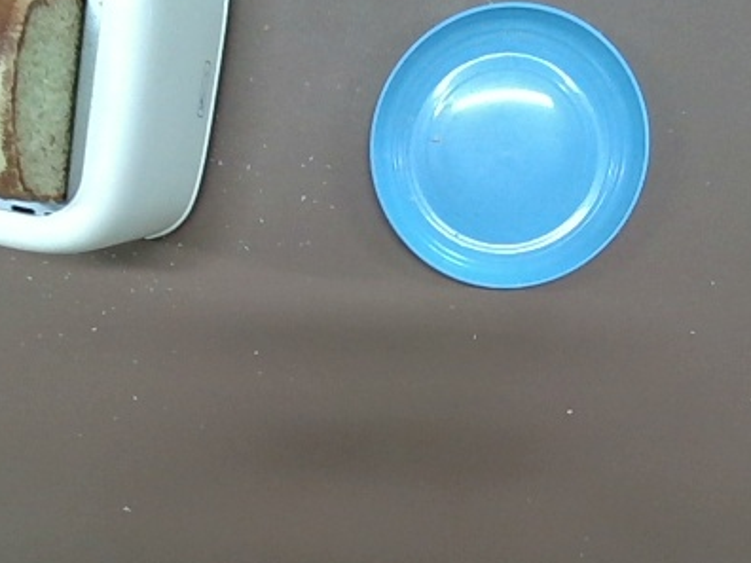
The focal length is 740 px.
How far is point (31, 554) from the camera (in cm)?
63.6
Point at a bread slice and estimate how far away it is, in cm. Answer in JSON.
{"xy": [29, 48], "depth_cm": 33.2}
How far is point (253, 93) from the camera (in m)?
0.539
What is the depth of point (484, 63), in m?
0.523
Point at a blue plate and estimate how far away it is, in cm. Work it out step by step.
Position in the image: (509, 124)
Opposite edges: (509, 4), (509, 287)
Span in pixels = 287 - 4 = 283 px
Actual span ≈ 19.7 cm
Distance from the camera = focal length · actual span / span in pixels = 740 · 19.7 / 283 = 51.5 cm
